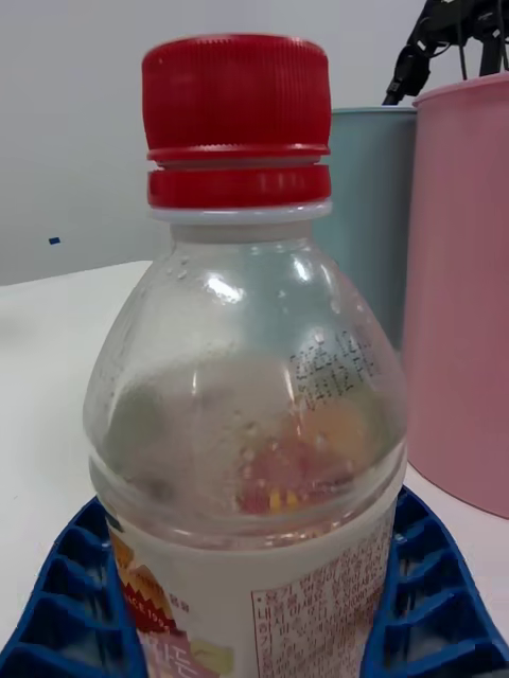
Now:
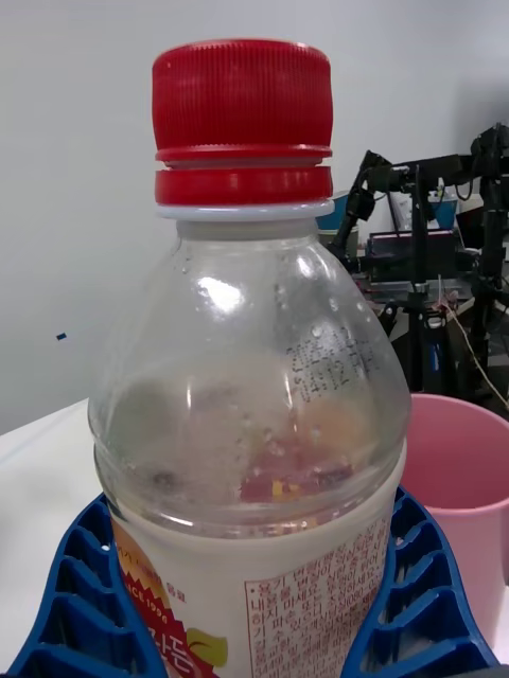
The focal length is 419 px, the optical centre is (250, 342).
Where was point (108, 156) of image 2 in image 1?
[123, 40]
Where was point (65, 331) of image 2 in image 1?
[59, 235]
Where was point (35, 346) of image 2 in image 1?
[23, 246]
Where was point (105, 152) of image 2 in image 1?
[120, 34]
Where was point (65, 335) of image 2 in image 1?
[58, 240]
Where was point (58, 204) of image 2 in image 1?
[62, 86]
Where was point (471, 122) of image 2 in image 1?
out of view
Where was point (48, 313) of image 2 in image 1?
[41, 210]
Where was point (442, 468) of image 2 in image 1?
out of view
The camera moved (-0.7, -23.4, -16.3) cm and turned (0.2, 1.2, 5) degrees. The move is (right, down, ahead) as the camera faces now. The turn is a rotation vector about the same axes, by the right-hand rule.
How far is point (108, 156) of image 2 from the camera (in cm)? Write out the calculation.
Same point in image 1: (123, 40)
Lens distortion: too large to triangulate
Estimated depth ≈ 138.2 cm
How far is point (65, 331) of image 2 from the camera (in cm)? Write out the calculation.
Same point in image 1: (59, 235)
Lens distortion: small
With the camera's turn undone = (59, 235) rotated by (-0.2, -1.2, -5) degrees = (40, 253)
Disparity in y = 253 − 331 = -78 px
Pixels from centre = 253 − 342 = -89 px
Depth = (focal length × move down − pixels from centre × move ahead) / disparity = (419 × (-23.4) − (-89) × (-16.3)) / (-78) = (-9804.6 − 1450.7) / (-78) = -11255.3 / (-78) = 144.3 cm
